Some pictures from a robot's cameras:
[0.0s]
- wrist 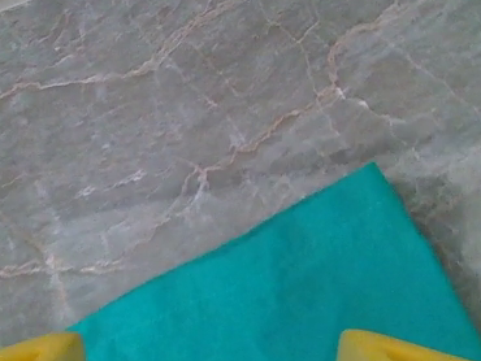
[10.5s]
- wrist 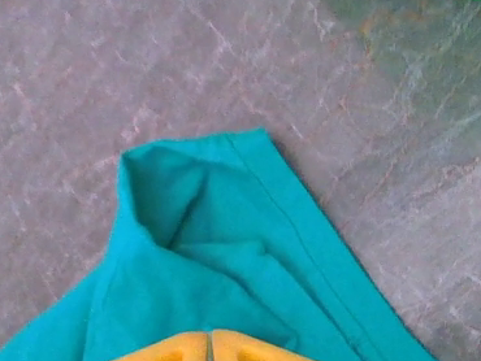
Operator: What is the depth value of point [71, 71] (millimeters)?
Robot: ~351 mm
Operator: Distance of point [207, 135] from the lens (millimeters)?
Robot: ~280 mm
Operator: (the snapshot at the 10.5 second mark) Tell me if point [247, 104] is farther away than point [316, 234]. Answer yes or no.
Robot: Yes
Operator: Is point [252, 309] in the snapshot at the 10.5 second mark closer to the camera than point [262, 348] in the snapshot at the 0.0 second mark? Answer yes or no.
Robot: No
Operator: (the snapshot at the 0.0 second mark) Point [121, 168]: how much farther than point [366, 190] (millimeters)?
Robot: ~28 mm
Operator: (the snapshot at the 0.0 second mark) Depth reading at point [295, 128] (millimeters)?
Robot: ~164 mm
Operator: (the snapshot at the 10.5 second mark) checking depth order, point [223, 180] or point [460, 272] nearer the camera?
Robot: Point [460, 272]
